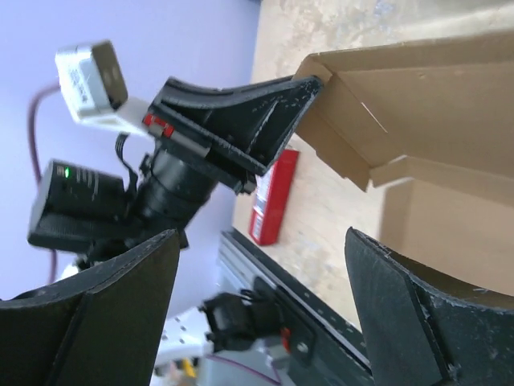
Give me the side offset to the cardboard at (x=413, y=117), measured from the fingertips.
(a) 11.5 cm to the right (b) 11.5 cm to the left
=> a
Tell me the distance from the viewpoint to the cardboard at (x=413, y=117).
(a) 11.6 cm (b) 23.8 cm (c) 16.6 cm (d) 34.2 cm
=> b
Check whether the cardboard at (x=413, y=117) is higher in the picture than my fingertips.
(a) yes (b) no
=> a
